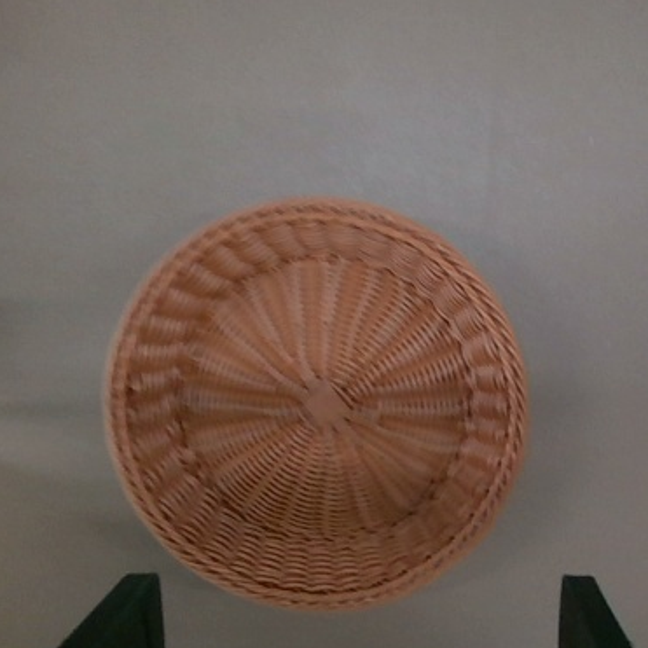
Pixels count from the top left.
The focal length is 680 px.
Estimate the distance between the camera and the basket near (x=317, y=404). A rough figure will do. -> 512 millimetres
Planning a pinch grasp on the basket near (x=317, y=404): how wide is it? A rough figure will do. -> 289 millimetres
